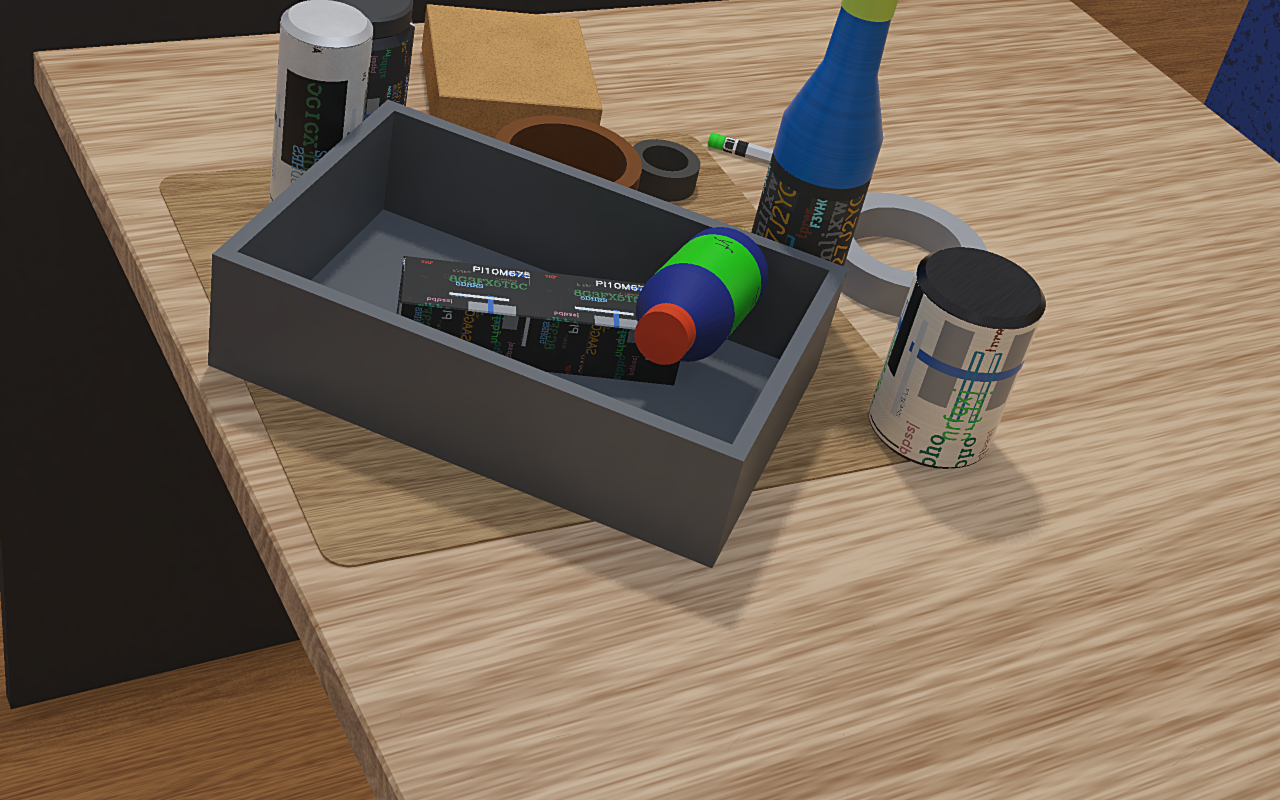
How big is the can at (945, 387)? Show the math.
Actual span ≈ 12.6 cm
Edges: (918, 463), (993, 253)
Span in the image = √((993 − 918)² + (463 − 253)²) = 223 px
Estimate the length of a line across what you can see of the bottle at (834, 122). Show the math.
Actual span ≈ 5.7 cm
Edges: (787, 108), (882, 137)
Span in the image = √((882 − 787)² + (137 − 108)²) = 99 px
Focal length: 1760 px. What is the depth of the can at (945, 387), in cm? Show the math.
Distance from the camera = focal length × actual span ÷ span in the image = 1760 × 12.6 ÷ 223 = 99.4 cm
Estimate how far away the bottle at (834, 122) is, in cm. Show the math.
Distance from the camera = focal length × actual span ÷ span in the image = 1760 × 5.7 ÷ 99 = 101.3 cm
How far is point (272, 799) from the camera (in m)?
1.784
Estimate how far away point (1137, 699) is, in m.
0.905
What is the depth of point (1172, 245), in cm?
127.3
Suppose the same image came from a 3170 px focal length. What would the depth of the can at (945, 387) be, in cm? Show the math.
Distance from the camera = focal length × actual span ÷ span in the image = 3170 × 12.6 ÷ 223 = 179.1 cm
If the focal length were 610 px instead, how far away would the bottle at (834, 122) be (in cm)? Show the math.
Distance from the camera = focal length × actual span ÷ span in the image = 610 × 5.7 ÷ 99 = 35.1 cm
